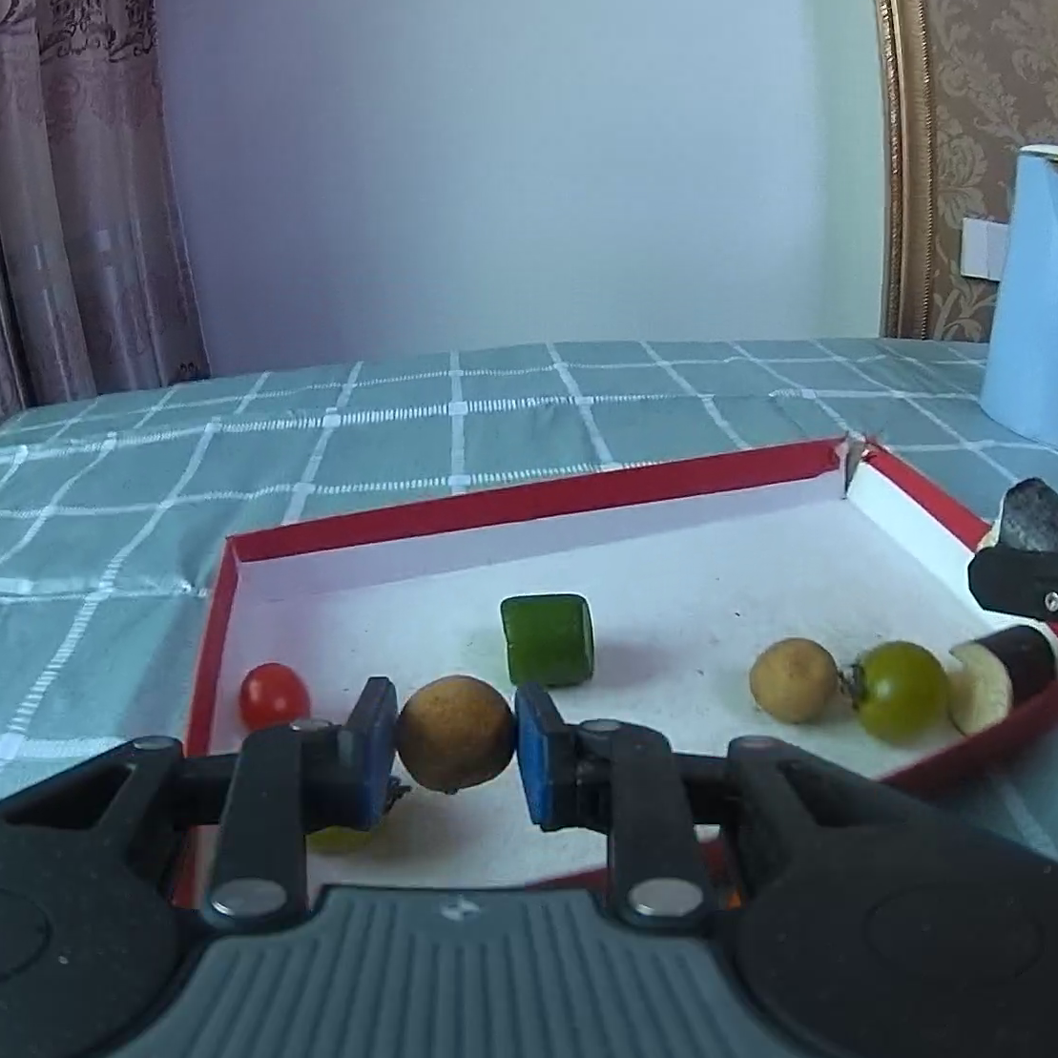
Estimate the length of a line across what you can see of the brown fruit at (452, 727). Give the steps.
Physical size ≈ 2.3 cm
Edge pixels: (437, 680), (472, 785)
Size in pixels = sqrt((472 - 437)^2 + (785 - 680)^2) = 111 px
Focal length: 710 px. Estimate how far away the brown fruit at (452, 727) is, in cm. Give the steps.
Depth = focal length * physical size / size in pixels = 710 * 2.3 / 111 = 14.7 cm
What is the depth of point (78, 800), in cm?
7.9
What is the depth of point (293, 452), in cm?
47.0
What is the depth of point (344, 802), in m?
0.097
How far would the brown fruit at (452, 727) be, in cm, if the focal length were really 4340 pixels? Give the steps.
Depth = focal length * physical size / size in pixels = 4340 * 2.3 / 111 = 89.9 cm
